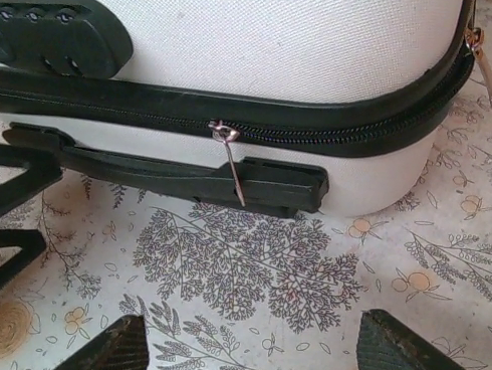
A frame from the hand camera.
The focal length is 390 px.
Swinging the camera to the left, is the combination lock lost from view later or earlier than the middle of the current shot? later
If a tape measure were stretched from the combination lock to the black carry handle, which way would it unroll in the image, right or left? right
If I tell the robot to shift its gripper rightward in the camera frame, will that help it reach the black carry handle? no
